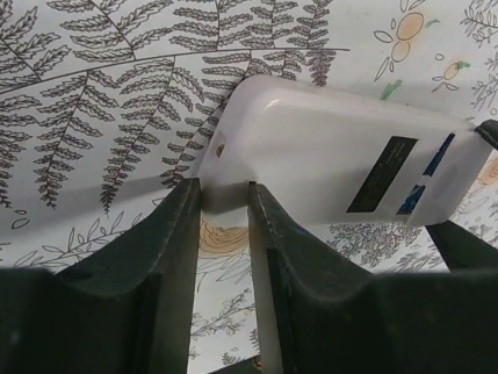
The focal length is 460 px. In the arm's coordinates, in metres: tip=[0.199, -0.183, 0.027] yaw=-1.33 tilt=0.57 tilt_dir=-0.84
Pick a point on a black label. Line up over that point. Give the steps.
Black label: pixel (392, 158)
Going straight down, the gripper lands at: (223, 191)
Error right in the image ~ 0.068 m
Error up in the image ~ -0.007 m (as if seen from straight overhead; perspective puts the point's pixel above the landing spot)
Image right, in the arm's axes = (cos(yaw), sin(yaw)) = (cos(-1.33), sin(-1.33)) = (0.238, -0.971)
Image up, in the arm's axes = (-sin(yaw), cos(yaw)) = (0.971, 0.238)
Move = error right * image right + error up * image up = 0.068 * (0.238, -0.971) + (-0.007) * (0.971, 0.238) = (0.009, -0.068) m
New position = tip + move = (0.199, -0.183) + (0.009, -0.068) = (0.208, -0.251) m
Length of the move = sqrt(0.009**2 + (-0.068)**2) = 0.069 m
Lined up before the move (within 0.02 m)? 0.069 >= 0.02, so no
